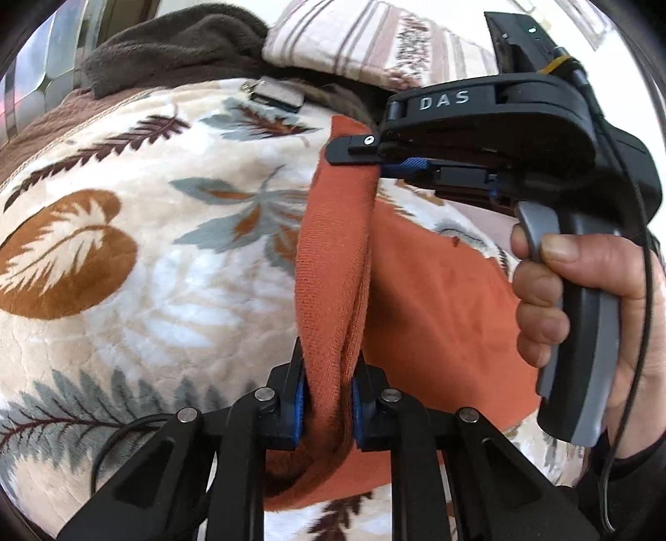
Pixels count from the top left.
> how much further back is the spot at pixel (395, 354) compared to the spot at pixel (365, 375)
Use millimetres. Leave out the unit.
100
> Need depth of the spot at pixel (454, 75) from the camera. Use millimetres. Leave out the unit.
280
> Depth estimate for the spot at pixel (340, 214), please. Use millimetres. Leave out the unit.
131
> Taking the spot at pixel (289, 297) as the closer one, how much farther is the spot at pixel (375, 128)? Use millimetres. Leave out the unit.
271
> Along the viewing direction, how far away is the spot at pixel (486, 363)? Use millimetres. Leave out the unit.
232
> The spot at pixel (454, 75) and the spot at pixel (289, 297): distance? Use millimetres. Leave out the unit.
426
